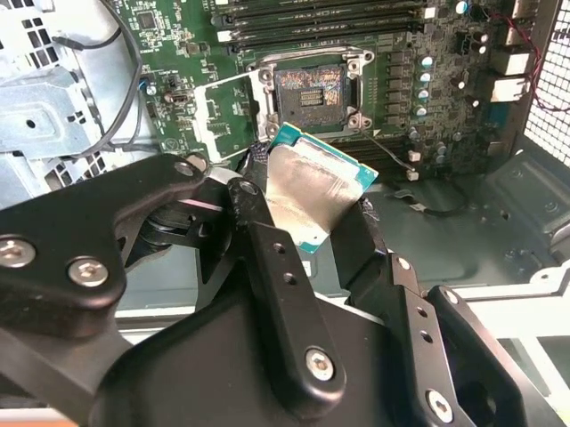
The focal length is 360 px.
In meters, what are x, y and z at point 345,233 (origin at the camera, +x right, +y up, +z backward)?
(0.026, -0.009, -0.147)

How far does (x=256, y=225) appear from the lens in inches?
3.62

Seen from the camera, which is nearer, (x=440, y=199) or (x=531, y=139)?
(x=531, y=139)

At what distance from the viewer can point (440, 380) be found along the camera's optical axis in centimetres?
7.3

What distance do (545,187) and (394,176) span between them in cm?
12.5

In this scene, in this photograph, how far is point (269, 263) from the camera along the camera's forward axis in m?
0.08

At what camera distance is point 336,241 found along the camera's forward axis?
151 mm

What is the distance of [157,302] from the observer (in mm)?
242

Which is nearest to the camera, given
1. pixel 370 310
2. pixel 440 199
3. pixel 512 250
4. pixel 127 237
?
pixel 127 237

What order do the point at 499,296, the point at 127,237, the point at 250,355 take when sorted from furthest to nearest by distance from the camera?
the point at 499,296 → the point at 127,237 → the point at 250,355

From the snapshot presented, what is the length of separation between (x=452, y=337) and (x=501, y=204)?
8.17 inches

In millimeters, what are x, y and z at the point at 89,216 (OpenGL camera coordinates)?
(-40, -1, -72)

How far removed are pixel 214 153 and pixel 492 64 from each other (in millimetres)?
230

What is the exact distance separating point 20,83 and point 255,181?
0.644 feet

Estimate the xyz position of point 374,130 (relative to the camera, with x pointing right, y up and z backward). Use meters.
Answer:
(0.081, 0.073, -0.315)

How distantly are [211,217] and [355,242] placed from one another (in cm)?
5.8

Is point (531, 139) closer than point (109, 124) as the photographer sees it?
Yes

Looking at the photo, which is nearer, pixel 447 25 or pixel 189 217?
pixel 189 217

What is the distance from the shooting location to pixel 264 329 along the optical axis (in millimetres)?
70

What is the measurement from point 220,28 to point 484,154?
24.5 cm

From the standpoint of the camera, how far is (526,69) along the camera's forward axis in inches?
10.12

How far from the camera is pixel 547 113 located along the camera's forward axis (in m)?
0.25

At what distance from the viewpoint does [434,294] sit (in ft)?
0.36
